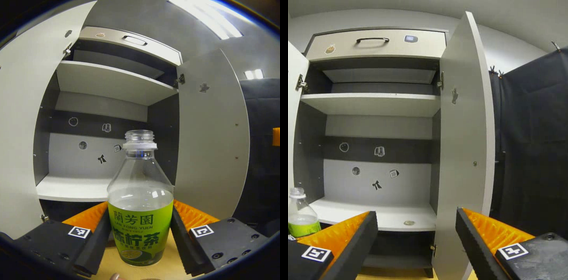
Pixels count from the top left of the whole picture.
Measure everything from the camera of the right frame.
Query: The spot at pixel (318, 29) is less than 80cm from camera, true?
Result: no
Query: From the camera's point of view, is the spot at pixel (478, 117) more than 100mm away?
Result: yes
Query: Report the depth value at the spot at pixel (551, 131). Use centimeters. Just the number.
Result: 84.2
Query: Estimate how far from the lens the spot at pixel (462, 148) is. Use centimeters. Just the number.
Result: 32.4
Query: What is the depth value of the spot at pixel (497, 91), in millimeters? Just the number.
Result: 1230
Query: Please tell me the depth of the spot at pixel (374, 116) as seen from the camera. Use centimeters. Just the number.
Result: 70.1
